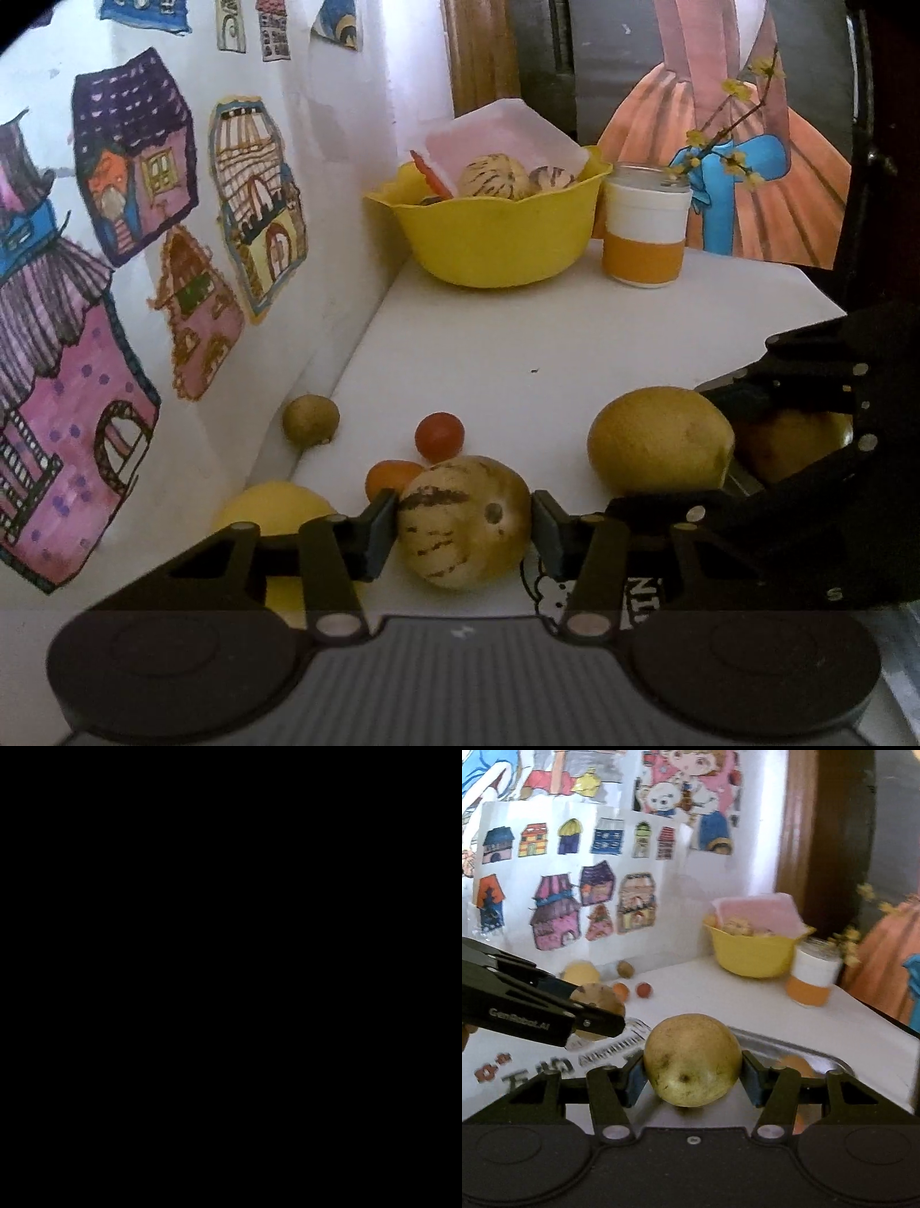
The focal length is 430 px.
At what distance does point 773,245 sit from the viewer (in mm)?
624

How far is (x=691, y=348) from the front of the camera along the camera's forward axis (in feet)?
0.904

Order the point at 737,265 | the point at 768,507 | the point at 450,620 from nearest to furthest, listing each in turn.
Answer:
1. the point at 450,620
2. the point at 768,507
3. the point at 737,265

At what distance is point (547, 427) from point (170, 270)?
191 millimetres

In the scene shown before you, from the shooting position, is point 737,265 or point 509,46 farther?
point 737,265

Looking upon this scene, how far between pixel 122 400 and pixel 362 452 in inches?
5.39

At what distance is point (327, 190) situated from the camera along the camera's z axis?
252mm

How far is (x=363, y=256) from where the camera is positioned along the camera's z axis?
328 millimetres

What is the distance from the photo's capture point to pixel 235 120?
0.139 m

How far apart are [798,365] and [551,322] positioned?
0.198 metres

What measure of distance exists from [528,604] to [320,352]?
0.616 feet

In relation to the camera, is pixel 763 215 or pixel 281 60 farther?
pixel 763 215

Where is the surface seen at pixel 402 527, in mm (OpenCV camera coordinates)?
(-20, 43, 136)

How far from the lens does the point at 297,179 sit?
20.6 centimetres

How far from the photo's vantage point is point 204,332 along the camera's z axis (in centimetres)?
13.2

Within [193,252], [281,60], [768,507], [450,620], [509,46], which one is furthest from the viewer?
[509,46]

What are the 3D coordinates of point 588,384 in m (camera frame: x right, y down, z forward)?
(0.076, -0.008, 0.253)

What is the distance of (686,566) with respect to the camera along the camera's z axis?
73mm

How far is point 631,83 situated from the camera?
1.647 ft

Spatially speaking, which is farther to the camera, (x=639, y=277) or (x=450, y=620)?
(x=639, y=277)

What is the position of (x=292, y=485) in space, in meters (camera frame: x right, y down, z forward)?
(-0.061, 0.032, 0.143)

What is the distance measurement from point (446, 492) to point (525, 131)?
347 millimetres

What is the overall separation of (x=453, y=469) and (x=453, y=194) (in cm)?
22.4
